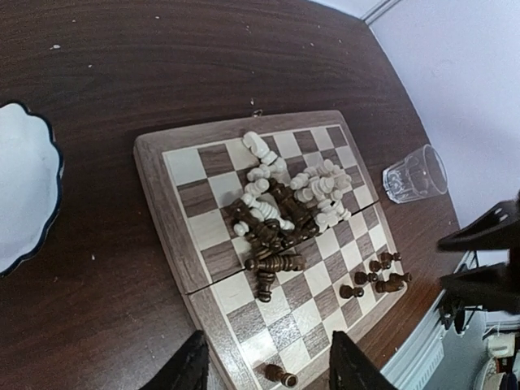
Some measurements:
How far does the arm still need to advance before the fingertips are even with the white scalloped bowl at <31, 162>?
~10.7 centimeters
Give the straight-line distance between the white pawn at <258, 187> and the tool tip.
~16.5 centimeters
Is the white scalloped bowl at <31, 162> found on the right side of the jaws from the camera's view?
No
